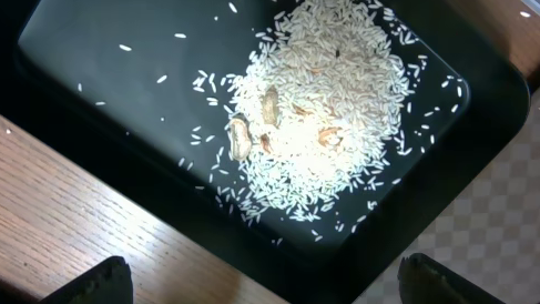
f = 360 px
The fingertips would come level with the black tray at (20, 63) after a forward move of 14.6 centimeters.
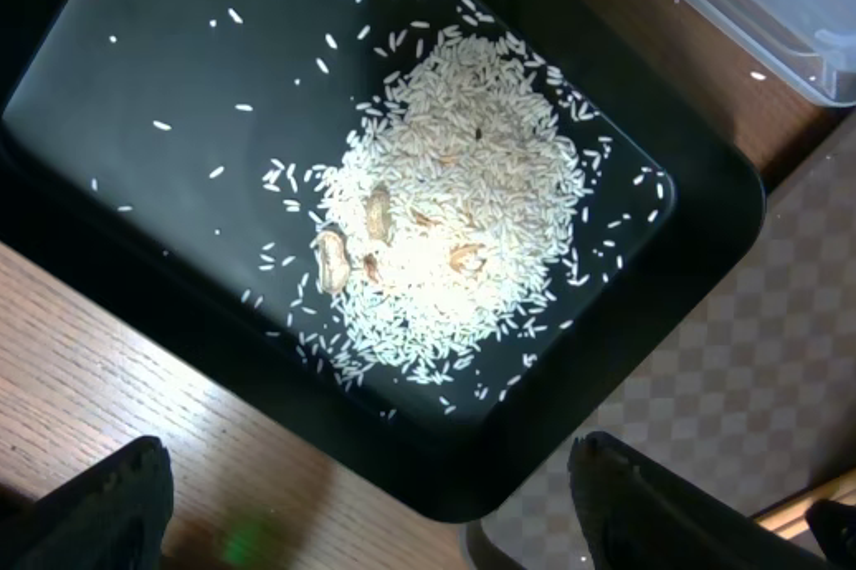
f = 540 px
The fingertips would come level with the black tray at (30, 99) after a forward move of 15.1 centimeters.
